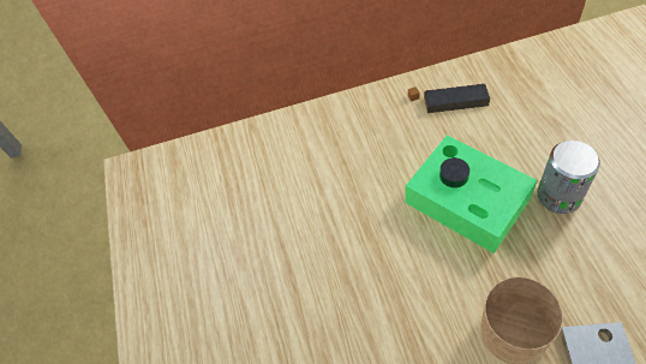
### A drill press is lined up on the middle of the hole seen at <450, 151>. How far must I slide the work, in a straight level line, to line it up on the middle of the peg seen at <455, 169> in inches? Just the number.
2.0

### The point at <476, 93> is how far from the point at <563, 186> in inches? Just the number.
11.0

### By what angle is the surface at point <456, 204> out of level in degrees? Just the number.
1

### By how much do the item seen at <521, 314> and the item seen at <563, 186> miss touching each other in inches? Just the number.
6.6

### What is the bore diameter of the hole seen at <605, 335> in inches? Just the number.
0.8

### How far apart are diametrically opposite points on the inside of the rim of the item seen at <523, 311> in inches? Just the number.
3.9

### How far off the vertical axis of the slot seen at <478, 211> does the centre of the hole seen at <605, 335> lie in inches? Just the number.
9.7

